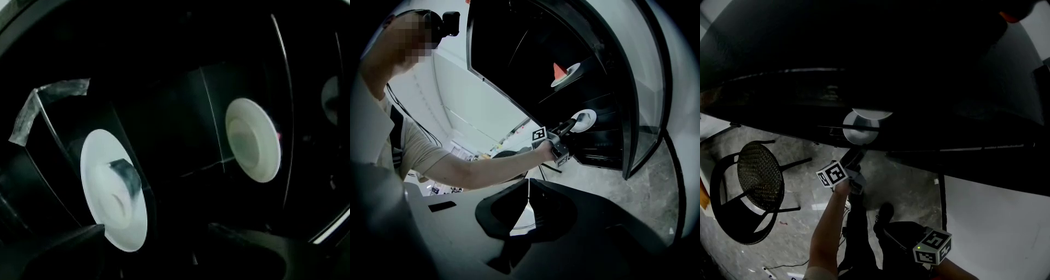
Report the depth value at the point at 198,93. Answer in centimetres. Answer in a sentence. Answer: The depth at the point at 198,93 is 31.0 centimetres.
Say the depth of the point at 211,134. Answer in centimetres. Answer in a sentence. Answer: Measured from the camera, the point at 211,134 is 34.7 centimetres away.
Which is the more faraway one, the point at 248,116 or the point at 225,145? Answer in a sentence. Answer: Between the point at 248,116 and the point at 225,145, the greater distance from the camera belongs to the point at 225,145.
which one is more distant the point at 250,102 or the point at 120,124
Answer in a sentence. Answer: Between the point at 250,102 and the point at 120,124, the more distant from the lens is the point at 120,124.
